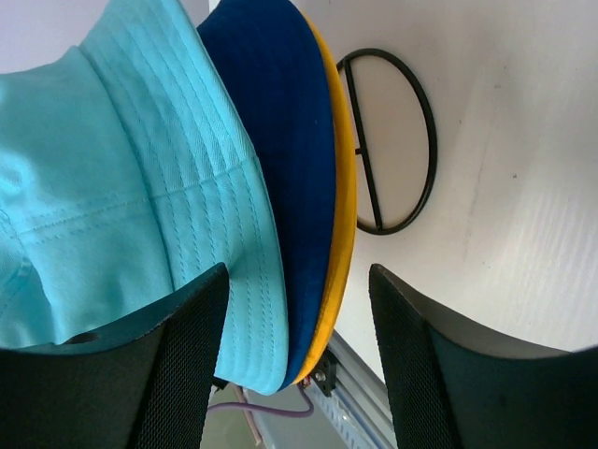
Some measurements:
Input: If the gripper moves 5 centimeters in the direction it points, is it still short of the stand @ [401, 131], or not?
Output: yes
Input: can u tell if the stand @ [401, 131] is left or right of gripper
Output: right
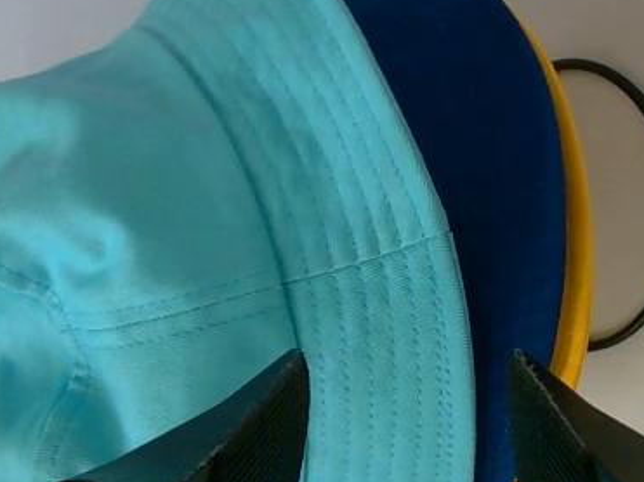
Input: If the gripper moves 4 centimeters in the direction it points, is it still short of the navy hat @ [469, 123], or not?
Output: yes
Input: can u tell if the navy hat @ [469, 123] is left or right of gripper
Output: right
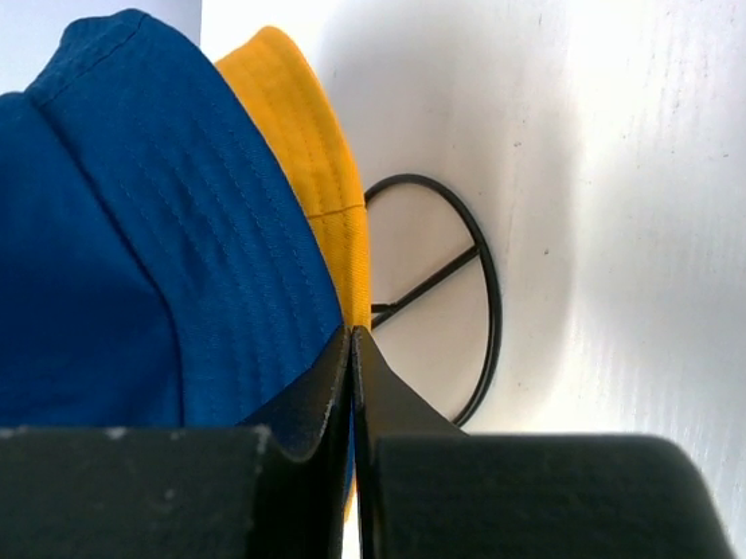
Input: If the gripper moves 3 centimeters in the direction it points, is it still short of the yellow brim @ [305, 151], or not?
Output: yes
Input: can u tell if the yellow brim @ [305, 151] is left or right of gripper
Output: left
